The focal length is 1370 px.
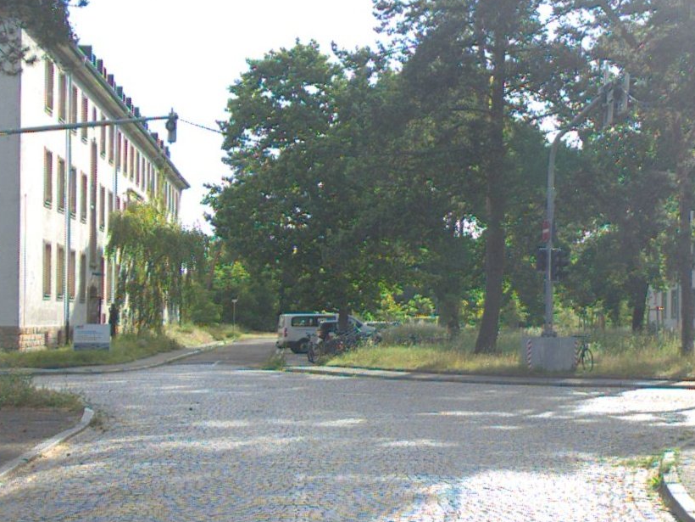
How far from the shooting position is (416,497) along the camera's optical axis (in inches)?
475

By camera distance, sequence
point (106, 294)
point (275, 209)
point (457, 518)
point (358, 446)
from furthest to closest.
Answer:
point (106, 294) > point (275, 209) > point (358, 446) > point (457, 518)

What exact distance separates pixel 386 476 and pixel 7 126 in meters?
38.8

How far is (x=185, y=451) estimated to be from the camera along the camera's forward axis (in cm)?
1616

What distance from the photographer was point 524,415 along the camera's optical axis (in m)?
22.9

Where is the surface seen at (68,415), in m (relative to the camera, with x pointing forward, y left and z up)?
(20.80, 4.20, -2.22)

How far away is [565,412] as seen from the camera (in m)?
24.2

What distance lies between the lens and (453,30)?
1669 inches

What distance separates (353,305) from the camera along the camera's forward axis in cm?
5871

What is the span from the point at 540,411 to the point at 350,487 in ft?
39.9

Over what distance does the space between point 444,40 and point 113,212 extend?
33677 mm

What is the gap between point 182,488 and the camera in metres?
12.8

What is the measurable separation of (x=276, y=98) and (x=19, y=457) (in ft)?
144

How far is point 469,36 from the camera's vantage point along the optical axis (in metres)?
46.0

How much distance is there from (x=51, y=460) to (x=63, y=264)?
43264mm

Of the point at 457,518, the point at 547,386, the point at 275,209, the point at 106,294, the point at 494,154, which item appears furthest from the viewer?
the point at 106,294

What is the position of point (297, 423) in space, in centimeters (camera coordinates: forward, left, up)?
(2014, 75, -227)

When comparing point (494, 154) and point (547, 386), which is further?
point (494, 154)

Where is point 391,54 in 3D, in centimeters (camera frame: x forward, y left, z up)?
(4683, -151, 666)

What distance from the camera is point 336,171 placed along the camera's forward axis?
55957 mm

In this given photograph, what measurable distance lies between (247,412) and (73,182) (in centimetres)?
4031

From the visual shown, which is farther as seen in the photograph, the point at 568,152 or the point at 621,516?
the point at 568,152

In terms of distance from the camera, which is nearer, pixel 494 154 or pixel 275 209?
pixel 494 154
